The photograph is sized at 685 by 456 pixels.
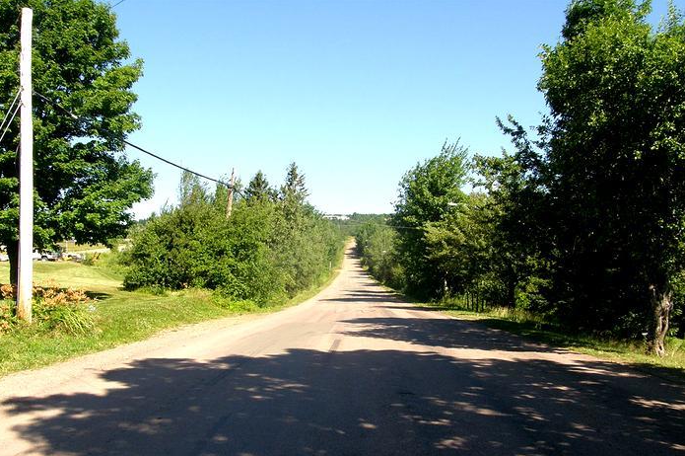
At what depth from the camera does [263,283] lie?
1177 inches

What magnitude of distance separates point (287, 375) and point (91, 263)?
198 feet

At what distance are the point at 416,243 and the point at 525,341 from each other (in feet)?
94.3

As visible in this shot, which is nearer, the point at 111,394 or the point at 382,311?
the point at 111,394

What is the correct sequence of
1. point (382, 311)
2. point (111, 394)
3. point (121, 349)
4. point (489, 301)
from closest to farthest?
point (111, 394) < point (121, 349) < point (382, 311) < point (489, 301)

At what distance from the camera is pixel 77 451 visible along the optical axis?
4.90 meters

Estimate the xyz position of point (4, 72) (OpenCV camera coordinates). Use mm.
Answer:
(-10909, -5008, 17136)

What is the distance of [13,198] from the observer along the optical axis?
59.9 feet

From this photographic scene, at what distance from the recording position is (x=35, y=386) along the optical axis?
24.5 ft

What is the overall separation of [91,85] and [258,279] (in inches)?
520

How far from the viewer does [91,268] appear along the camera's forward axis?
2143 inches

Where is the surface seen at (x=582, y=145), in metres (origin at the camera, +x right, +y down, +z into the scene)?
(5.45, -1.87, 12.09)

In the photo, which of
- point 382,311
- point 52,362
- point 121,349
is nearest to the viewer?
point 52,362

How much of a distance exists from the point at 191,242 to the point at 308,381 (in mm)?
18400

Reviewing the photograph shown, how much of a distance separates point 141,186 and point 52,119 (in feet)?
13.7

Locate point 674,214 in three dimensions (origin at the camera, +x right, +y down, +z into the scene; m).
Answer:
(6.86, -0.27, 10.98)

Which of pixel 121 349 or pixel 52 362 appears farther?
pixel 121 349

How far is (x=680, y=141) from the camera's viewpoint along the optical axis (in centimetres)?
1018

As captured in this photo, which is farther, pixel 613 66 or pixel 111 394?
pixel 613 66

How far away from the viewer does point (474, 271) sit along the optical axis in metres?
32.6

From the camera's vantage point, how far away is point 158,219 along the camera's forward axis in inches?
1005

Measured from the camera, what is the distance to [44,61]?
19.1 metres

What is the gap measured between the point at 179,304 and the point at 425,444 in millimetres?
17326
